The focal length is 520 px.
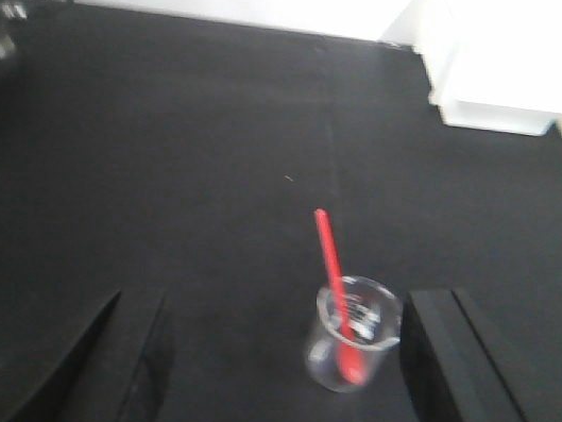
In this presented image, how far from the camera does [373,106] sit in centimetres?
67.3

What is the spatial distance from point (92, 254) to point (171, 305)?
0.086 m

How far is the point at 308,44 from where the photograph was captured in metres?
0.765

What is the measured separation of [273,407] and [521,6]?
659 mm

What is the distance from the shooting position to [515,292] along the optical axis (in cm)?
48.8

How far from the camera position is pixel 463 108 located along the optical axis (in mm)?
642

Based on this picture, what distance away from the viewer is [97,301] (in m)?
0.422

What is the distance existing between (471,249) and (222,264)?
0.804ft

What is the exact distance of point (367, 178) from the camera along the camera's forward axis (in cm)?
57.4

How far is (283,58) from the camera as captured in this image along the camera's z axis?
0.726 m

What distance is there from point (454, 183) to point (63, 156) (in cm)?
41.7

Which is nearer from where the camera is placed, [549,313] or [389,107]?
[549,313]

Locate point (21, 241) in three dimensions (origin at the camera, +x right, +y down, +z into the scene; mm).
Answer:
(-220, 26, 454)

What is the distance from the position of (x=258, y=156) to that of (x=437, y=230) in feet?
0.667

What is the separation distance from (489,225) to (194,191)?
0.305 meters

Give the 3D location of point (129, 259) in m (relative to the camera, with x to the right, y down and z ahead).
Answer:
(-0.130, 0.042, 0.455)

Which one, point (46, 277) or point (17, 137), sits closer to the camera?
point (46, 277)

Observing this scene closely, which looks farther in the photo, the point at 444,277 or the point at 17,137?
the point at 17,137

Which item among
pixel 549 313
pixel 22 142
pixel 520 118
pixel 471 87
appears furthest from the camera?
pixel 520 118

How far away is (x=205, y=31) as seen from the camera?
75.1cm

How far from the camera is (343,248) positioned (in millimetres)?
498

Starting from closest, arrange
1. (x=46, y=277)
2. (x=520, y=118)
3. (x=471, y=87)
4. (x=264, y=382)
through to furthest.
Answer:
(x=264, y=382) < (x=46, y=277) < (x=471, y=87) < (x=520, y=118)

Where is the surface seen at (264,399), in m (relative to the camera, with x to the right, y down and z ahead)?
(-0.012, 0.135, 0.386)
